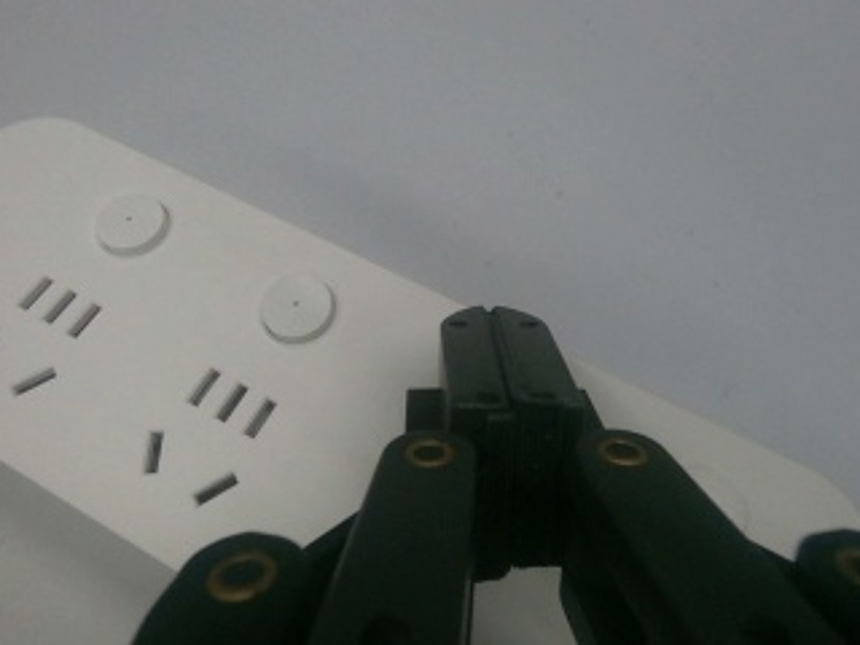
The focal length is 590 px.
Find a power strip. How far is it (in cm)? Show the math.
Pixel: (173, 356)
Endpoints: (62, 496), (206, 190)
Size in the image = sqrt((206 - 62)^2 + (496 - 190)^2) = 338 px
Real size: about 6.7 cm
Distance from the camera = focal length * real size / size in the image = 590 * 6.7 / 338 = 11.7 cm
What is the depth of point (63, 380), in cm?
10.8
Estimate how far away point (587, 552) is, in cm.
6.6
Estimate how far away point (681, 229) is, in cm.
16.5
